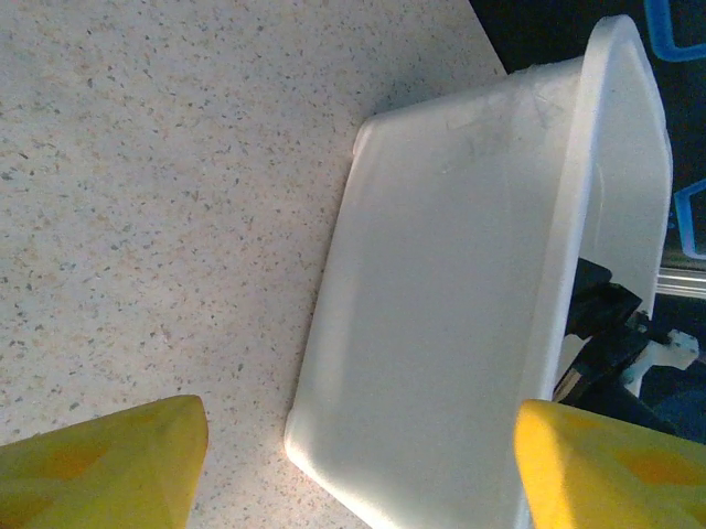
- Does the spot at pixel x=134, y=227 or the spot at pixel x=211, y=346 sit farther from the camera?
- the spot at pixel x=211, y=346
- Compute the depth of the spot at pixel x=457, y=21 in camera coordinates.
- 417 millimeters
- Let me know whether the spot at pixel x=420, y=472 is farther from the camera than 300 millimeters.
- no
- Looking at this photo, what's the depth of the spot at pixel x=357, y=63?
- 328 millimeters
- Is the spot at pixel x=496, y=217 further back in the scene than the spot at pixel x=591, y=152?
- yes
